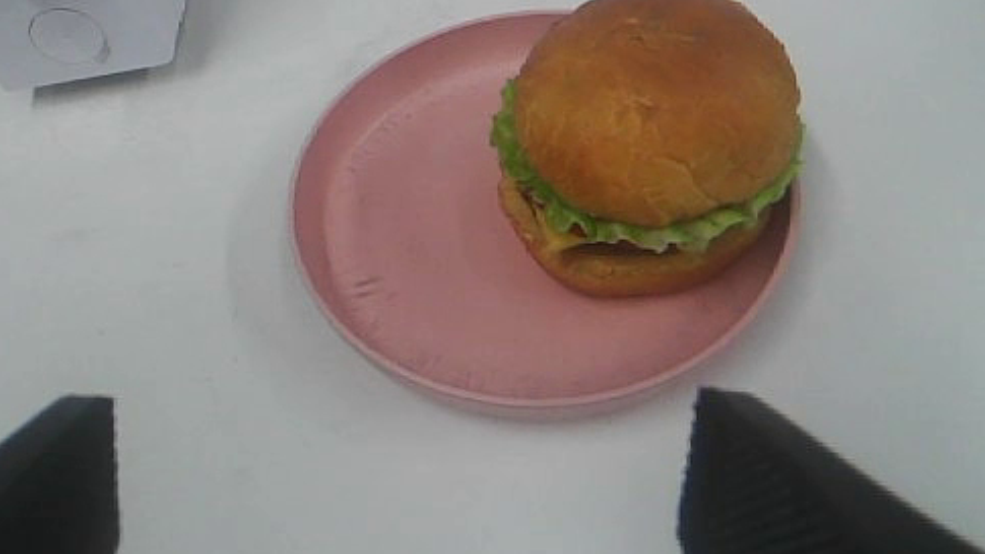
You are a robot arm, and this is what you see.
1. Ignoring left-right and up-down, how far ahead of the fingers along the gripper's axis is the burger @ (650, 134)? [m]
0.232
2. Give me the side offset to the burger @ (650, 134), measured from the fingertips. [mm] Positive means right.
91
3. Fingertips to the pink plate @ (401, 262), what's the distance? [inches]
12.2
